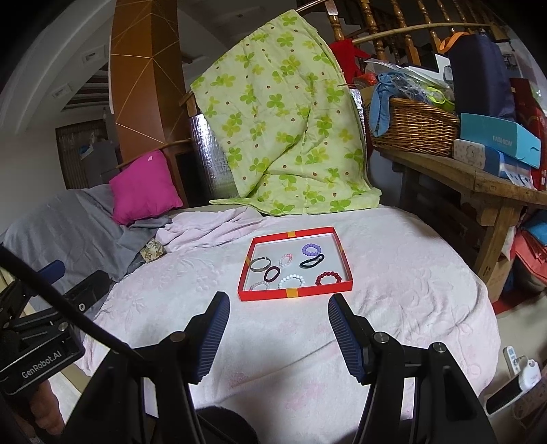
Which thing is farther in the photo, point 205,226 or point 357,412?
point 205,226

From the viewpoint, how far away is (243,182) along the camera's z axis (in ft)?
3.643

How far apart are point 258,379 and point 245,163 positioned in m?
1.033

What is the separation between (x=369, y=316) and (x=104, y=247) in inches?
39.99

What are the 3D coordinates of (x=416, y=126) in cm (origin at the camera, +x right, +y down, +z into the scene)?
(53.2, -43.8, 58.1)

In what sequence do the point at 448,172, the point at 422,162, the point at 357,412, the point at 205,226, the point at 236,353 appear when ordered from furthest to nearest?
1. the point at 205,226
2. the point at 422,162
3. the point at 448,172
4. the point at 236,353
5. the point at 357,412

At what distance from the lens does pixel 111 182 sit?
93.6 centimetres

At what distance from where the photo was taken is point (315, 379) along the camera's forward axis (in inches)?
11.41

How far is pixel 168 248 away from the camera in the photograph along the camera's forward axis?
0.840 metres

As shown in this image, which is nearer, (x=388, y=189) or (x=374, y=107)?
(x=374, y=107)

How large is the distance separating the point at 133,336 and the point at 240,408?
35.0 centimetres

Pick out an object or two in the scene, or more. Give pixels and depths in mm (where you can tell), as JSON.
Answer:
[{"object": "purple bead bracelet", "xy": [310, 249]}, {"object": "dark maroon hair tie", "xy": [272, 273]}, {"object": "grey sheet", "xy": [68, 232]}, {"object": "blue box", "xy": [499, 138]}, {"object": "dark red bead bracelet", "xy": [329, 278]}, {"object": "pale pink blanket", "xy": [393, 294], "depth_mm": 416}]

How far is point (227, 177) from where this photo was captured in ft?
4.026

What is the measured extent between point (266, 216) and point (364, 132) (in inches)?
27.47

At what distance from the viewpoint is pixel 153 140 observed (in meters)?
0.941

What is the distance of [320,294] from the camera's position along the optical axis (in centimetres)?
46.3

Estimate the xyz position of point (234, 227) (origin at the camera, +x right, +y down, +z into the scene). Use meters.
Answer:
(-0.171, -0.053, 0.822)

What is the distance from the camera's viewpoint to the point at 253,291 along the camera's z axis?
46.9 centimetres
